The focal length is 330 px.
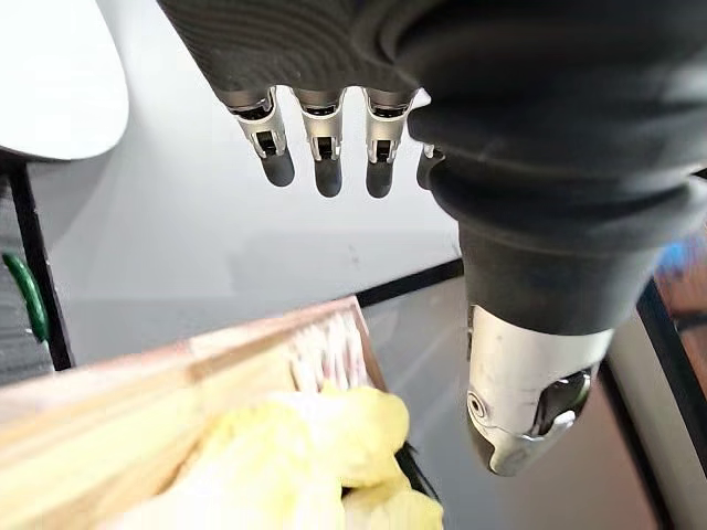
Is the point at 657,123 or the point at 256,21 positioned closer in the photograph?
the point at 657,123

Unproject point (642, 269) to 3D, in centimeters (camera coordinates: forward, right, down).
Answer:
(6.5, 5.5, -0.1)

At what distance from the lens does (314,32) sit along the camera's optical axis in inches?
2.54

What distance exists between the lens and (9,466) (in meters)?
0.131

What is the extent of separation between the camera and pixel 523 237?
59 millimetres

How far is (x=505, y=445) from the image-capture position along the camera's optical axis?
0.334ft

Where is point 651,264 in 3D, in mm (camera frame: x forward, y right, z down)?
(65, 56, -2)

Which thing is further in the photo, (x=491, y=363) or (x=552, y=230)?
(x=491, y=363)

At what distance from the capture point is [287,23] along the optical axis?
0.063 meters

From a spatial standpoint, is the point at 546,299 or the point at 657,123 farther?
the point at 546,299

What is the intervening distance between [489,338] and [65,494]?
7.27 inches

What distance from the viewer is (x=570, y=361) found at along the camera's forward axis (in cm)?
8.0

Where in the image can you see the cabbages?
(320, 453)

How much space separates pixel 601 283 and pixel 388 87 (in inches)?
2.54

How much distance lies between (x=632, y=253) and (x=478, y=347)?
4.3 centimetres

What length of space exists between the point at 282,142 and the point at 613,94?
0.426 feet

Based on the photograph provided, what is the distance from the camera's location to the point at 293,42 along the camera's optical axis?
0.069 meters

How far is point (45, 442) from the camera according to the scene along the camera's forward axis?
142 mm
